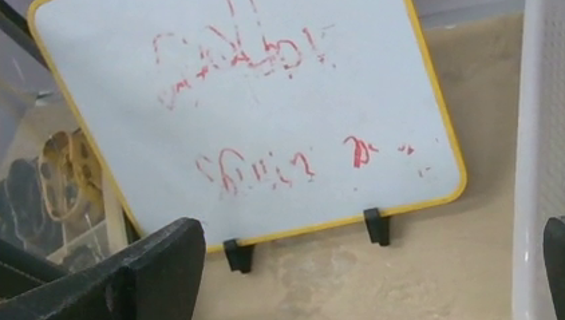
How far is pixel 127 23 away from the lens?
1.749 ft

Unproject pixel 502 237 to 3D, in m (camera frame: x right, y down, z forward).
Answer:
(0.186, 0.066, 0.469)

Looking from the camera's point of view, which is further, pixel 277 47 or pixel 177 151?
pixel 177 151

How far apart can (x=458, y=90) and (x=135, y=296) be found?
0.504m

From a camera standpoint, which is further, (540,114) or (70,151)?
(70,151)

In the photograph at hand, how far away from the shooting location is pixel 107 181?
24.33 inches

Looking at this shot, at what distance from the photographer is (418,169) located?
48.3cm

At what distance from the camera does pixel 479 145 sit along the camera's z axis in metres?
0.522

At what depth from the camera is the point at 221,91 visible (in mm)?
526

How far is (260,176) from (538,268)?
0.275 m

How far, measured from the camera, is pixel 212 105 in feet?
1.757

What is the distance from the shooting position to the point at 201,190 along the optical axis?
1.901 ft

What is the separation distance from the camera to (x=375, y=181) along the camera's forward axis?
0.503m

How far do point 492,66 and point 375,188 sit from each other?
18.1cm

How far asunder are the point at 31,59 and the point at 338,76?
331 millimetres

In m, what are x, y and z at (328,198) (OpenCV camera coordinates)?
(0.043, 0.035, 0.529)

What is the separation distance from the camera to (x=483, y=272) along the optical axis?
46.4 cm

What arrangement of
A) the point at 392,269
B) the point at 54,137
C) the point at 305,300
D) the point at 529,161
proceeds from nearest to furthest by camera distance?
the point at 529,161 → the point at 392,269 → the point at 305,300 → the point at 54,137

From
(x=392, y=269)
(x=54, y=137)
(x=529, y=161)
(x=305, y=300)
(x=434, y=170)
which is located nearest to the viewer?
(x=529, y=161)

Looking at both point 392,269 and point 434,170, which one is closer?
point 434,170

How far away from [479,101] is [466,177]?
0.360 ft

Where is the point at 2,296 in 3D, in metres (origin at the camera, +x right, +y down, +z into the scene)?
(-0.194, 0.096, 0.441)

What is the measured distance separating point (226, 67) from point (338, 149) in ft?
0.387
